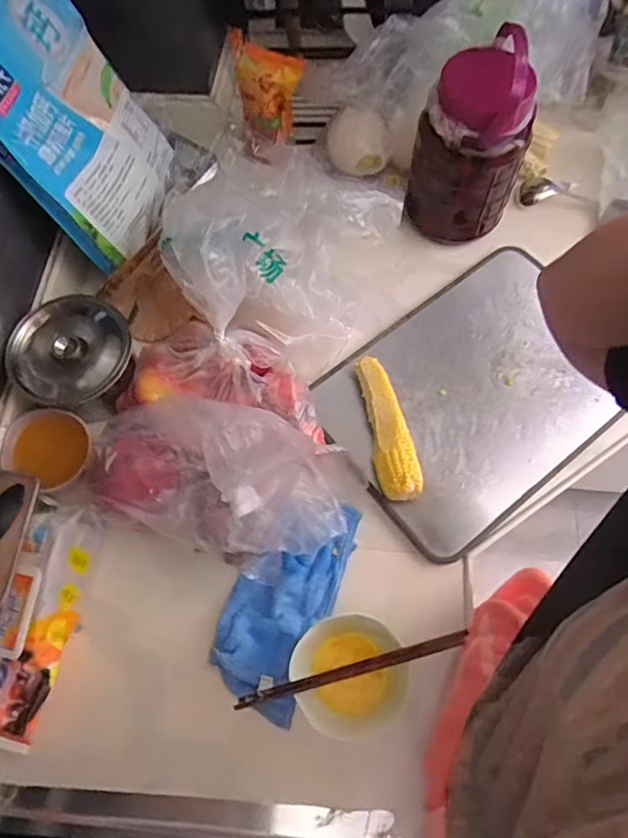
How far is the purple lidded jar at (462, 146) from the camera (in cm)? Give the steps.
Opposite edges: (514, 22), (433, 242)
Actual span ≈ 31.1 cm
Span in the image = sqrt((514 - 433)^2 + (242 - 22)^2) = 234 px
Focal length ≈ 540 px
Depth = focal length * actual span / span in the image = 540 * 31.1 / 234 = 71.8 cm
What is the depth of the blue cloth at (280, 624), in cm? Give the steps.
Opposite edges: (345, 504), (267, 718)
Actual span ≈ 27.0 cm
Span in the image = sqrt((345 - 267)^2 + (718 - 504)^2) = 228 px
Depth = focal length * actual span / span in the image = 540 * 27.0 / 228 = 63.9 cm
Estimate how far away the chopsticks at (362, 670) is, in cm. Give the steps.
Opposite edges: (233, 707), (467, 635)
Actual span ≈ 25.5 cm
Span in the image = sqrt((467 - 233)^2 + (707 - 635)^2) = 245 px
Depth = focal length * actual span / span in the image = 540 * 25.5 / 245 = 56.2 cm
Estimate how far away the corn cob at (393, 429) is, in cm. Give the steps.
Opposite edges: (364, 357), (407, 501)
Actual span ≈ 19.1 cm
Span in the image = sqrt((407 - 364)^2 + (501 - 357)^2) = 150 px
Depth = focal length * actual span / span in the image = 540 * 19.1 / 150 = 68.8 cm
